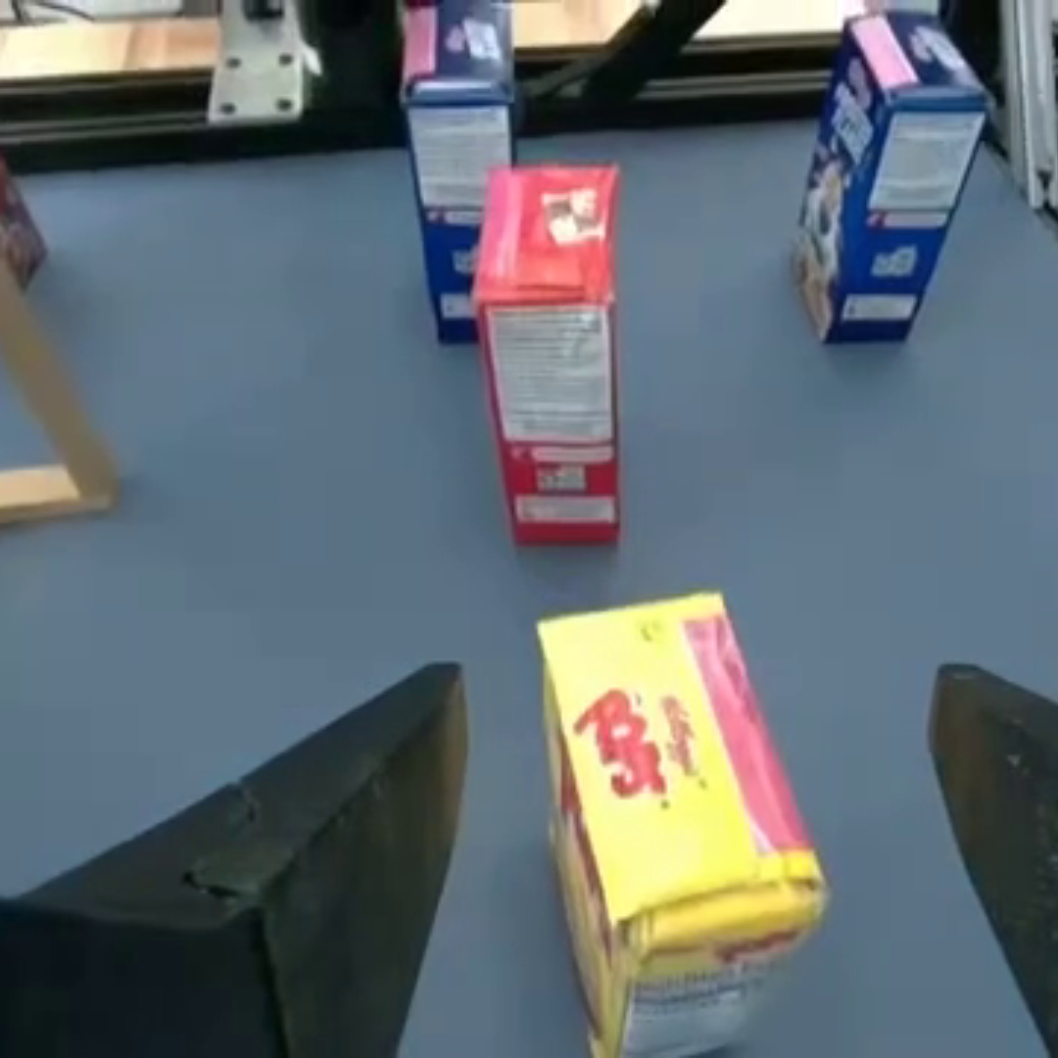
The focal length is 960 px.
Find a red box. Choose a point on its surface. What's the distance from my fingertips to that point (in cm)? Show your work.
Where the fingertips would meet: pixel (704, 704), depth ≈ 11.0 cm
Red box: pixel (545, 245), depth ≈ 28.6 cm
Forward = object depth - fingertip depth = 28.6 - 11.0 = 17.6 cm
Right of the fingertips ≈ -3.1 cm
Down from the fingertips ≈ -10.7 cm
Straight-line distance = √(forward² + right² + down²) = √(17.6² + (-3.1)² + (-10.7)²) = 20.8 cm
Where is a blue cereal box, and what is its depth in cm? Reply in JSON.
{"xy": [906, 104], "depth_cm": 35.8}
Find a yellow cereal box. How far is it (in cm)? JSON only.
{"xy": [689, 877], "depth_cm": 16.9}
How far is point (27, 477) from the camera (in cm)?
36.5
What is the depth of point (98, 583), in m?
0.348
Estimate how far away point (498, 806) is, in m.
0.304
